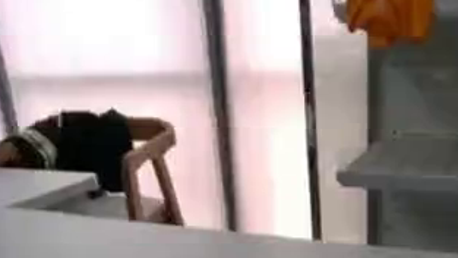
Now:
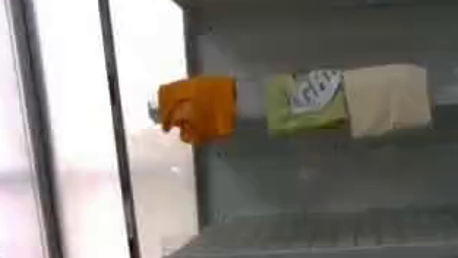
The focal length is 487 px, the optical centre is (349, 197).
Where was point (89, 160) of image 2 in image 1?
[261, 63]
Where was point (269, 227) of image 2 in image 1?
[449, 149]
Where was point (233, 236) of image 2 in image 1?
[410, 155]
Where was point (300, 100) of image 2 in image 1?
out of view
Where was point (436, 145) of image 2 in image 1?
out of view
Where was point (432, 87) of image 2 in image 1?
out of view
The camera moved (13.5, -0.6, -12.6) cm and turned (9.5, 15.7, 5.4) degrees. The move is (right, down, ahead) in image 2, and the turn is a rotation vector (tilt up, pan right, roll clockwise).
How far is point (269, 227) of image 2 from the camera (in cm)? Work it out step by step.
Same point in image 1: (449, 149)
Lens distortion: small
Corrected for the turn = (449, 149) rotated by (-9.5, -15.7, -5.4) degrees = (313, 228)
Parallax in x = 313 - 269 = 44 px
Pixels from centre = 313 - 349 = -36 px
Depth = (focal length * move right - pixels from centre * move ahead) / parallax = (487 * 13.5 - (-36) * (-12.6)) / 44 = (6574.5 - 453.6) / 44 = 6120.9 / 44 = 139.1 cm
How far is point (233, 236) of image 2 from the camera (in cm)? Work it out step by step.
Same point in image 1: (410, 155)
Lens distortion: small
Corrected for the turn = (410, 155) rotated by (-9.5, -15.7, -5.4) degrees = (275, 237)
Parallax in x = 275 - 233 = 42 px
Pixels from centre = 275 - 349 = -74 px
Depth = (focal length * move right - pixels from centre * move ahead) / parallax = (487 * 13.5 - (-74) * (-12.6)) / 42 = (6574.5 - 932.4) / 42 = 5642.1 / 42 = 134.3 cm
